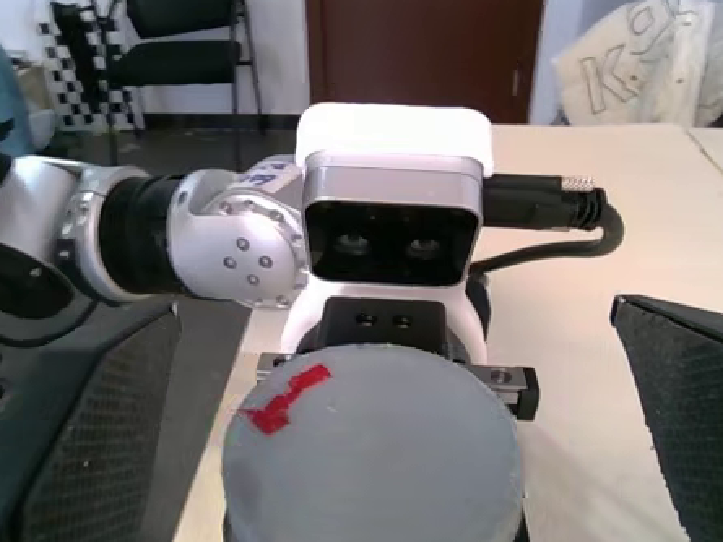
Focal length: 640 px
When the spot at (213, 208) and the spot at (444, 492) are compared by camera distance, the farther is the spot at (213, 208).
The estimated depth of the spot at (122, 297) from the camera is 0.314 meters.
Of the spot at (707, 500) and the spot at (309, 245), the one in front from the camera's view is the spot at (707, 500).
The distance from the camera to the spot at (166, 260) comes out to 0.293 meters.
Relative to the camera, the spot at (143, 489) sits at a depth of 0.083 meters.
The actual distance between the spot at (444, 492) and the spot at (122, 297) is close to 0.257 meters.
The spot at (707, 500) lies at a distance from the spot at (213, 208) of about 0.235 meters.
